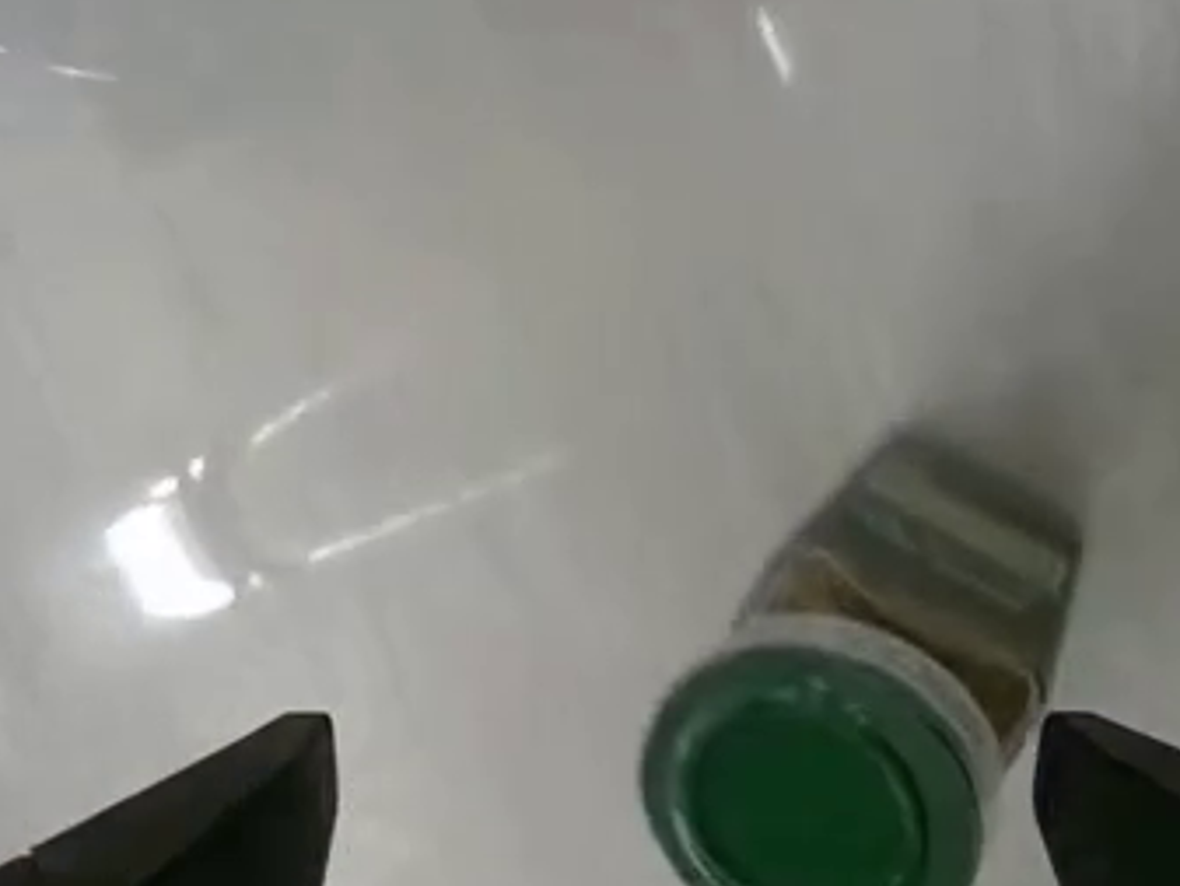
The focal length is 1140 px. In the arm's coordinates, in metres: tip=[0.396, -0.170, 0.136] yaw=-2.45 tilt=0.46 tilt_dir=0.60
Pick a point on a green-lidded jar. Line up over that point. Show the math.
Green-lidded jar: pixel (838, 737)
Where the gripper would land: (810, 623)
Offset right in the image ≈ 0.008 m
Offset up in the image ≈ -0.009 m
Image right, in the arm's axes = (cos(yaw), sin(yaw)) = (cos(-2.45), sin(-2.45)) = (-0.770, -0.638)
Image up, in the arm's axes = (-sin(yaw), cos(yaw)) = (0.638, -0.770)
Move = offset right · image right + offset up · image up = 0.008 · (-0.770, -0.638) + (-0.009) · (0.638, -0.770) = (-0.012, 0.002) m
Goal = tip + move = (0.396, -0.170) + (-0.012, 0.002) = (0.384, -0.168) m
Distance to move = √((-0.012)² + 0.002²) = 0.012 m
Lined up to begin with (within 0.02 m)? 0.012 < 0.02, so yes
